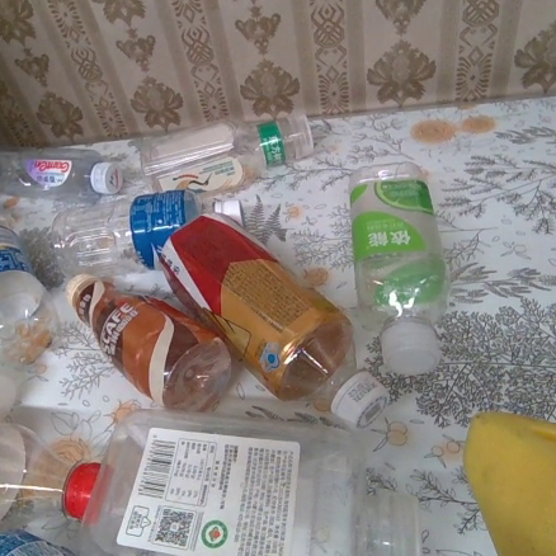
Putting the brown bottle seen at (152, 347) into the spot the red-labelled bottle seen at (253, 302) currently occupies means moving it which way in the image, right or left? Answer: right
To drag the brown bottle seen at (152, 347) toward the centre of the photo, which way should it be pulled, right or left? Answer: right
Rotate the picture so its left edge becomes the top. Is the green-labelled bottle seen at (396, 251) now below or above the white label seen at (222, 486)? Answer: below
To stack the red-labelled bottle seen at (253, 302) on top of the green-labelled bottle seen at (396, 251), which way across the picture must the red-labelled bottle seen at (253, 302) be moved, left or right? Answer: right
